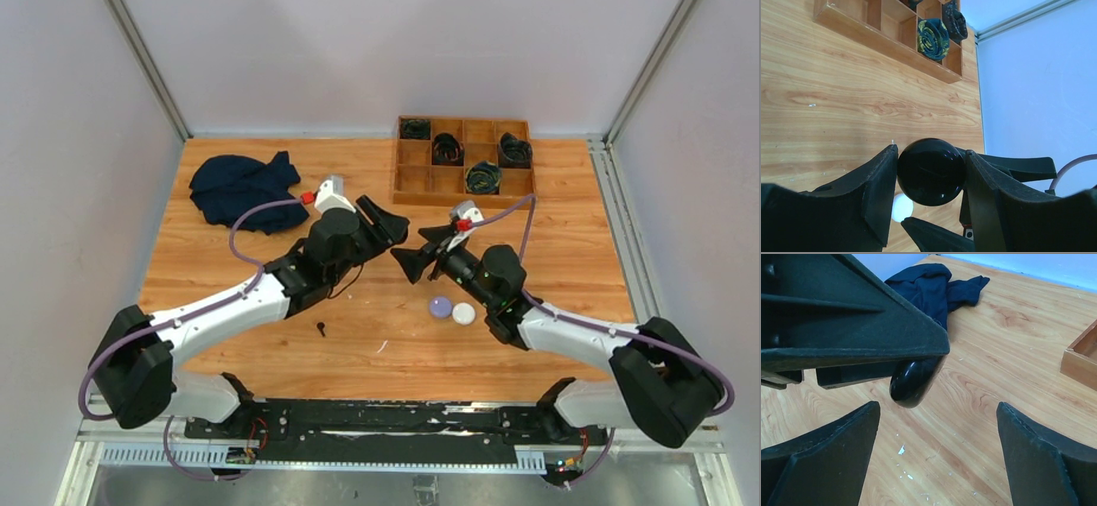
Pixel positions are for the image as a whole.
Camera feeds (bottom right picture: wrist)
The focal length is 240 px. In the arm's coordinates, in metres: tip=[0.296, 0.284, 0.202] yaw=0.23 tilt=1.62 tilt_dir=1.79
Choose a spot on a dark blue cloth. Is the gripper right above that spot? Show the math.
Dark blue cloth: pixel (931, 285)
Where the gripper would land: (937, 408)
Offset right in the image ≈ -0.051 m
Offset up in the image ≈ 0.400 m
Image right, in the arm's axes = (cos(yaw), sin(yaw)) = (cos(0.23), sin(0.23)) = (0.974, 0.228)
Image up, in the arm's axes = (-sin(yaw), cos(yaw)) = (-0.228, 0.974)
Move = offset right · image right + offset up · image up = -0.051 · (0.974, 0.228) + 0.400 · (-0.228, 0.974) = (-0.141, 0.378) m
Target = tip + move = (0.296, 0.284) + (-0.141, 0.378) = (0.155, 0.662) m
Length of the move = √((-0.141)² + 0.378²) = 0.403 m
Lined up (within 0.02 m)? 0.403 ≥ 0.02, so no
